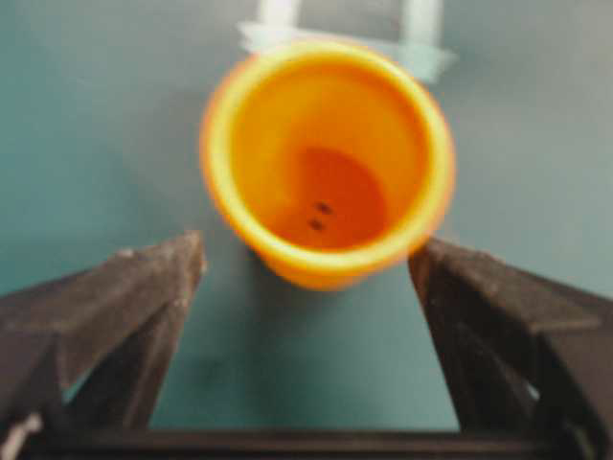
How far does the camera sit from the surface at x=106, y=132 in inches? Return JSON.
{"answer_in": 7.9}

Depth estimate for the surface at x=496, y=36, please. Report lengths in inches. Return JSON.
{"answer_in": 8.5}

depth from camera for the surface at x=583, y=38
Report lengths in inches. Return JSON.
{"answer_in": 8.6}

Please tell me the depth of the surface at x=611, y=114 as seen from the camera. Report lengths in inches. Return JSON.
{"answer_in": 8.3}

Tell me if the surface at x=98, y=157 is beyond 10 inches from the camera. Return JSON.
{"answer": false}

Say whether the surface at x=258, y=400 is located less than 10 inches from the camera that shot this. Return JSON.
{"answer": true}

